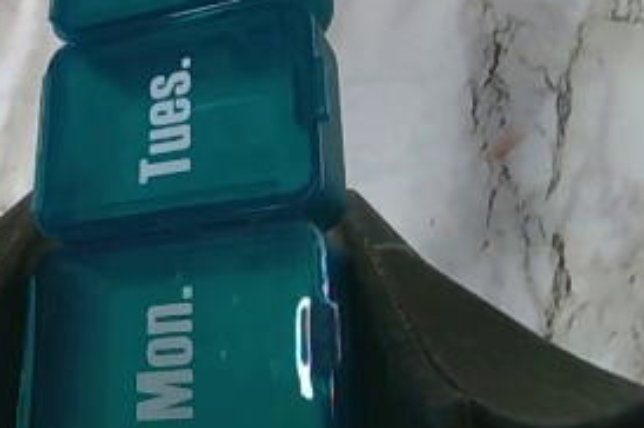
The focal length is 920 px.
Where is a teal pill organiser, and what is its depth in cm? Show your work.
Position in the image: (203, 123)
Endpoints: (41, 132), (339, 115)
Span in the image = sqrt((339 - 41)^2 + (132 - 115)^2) = 298 px
Real span ≈ 4.0 cm
Depth = focal length * real span / span in the image = 920 * 4.0 / 298 = 12.3 cm
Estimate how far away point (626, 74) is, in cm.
24.4
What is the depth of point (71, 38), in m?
0.128
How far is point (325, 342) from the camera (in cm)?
9.9
